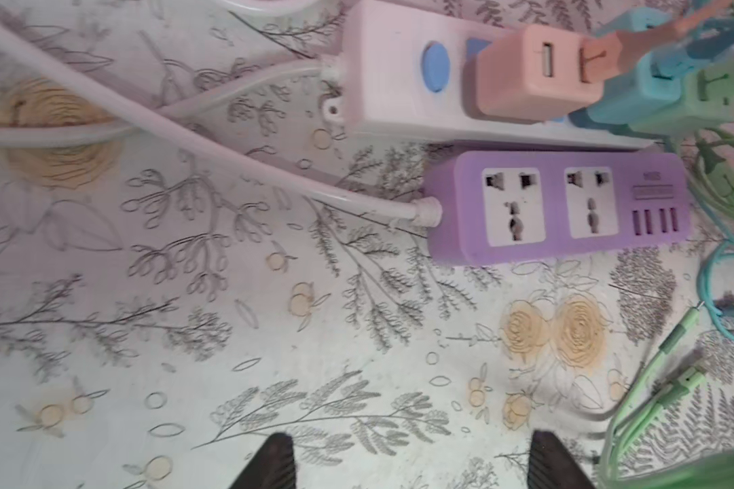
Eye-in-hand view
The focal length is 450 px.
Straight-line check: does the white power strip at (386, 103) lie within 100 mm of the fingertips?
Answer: no
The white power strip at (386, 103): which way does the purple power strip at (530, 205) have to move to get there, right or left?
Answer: left
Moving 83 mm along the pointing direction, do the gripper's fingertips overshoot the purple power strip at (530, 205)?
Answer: no
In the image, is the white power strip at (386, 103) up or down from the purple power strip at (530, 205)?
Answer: up
